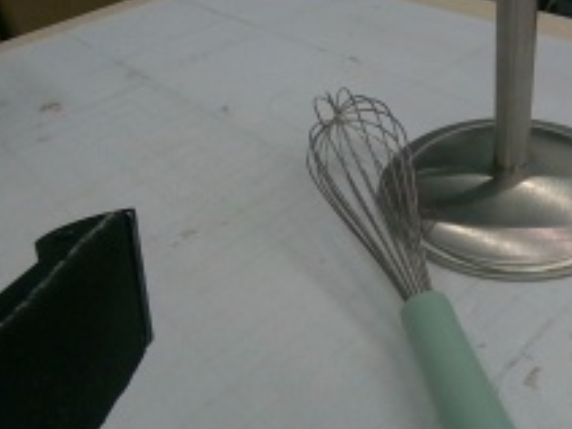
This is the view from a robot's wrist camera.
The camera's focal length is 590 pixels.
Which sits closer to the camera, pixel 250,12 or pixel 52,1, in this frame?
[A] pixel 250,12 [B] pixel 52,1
A
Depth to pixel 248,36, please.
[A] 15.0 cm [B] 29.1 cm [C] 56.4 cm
C
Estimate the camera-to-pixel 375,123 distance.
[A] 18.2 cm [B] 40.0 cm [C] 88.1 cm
B
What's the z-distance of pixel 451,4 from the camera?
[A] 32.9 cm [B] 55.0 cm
B
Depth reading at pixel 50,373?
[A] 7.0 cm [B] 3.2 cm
A
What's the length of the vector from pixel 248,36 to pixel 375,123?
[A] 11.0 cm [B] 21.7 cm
B
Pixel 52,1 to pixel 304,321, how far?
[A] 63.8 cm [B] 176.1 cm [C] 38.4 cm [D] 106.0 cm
B
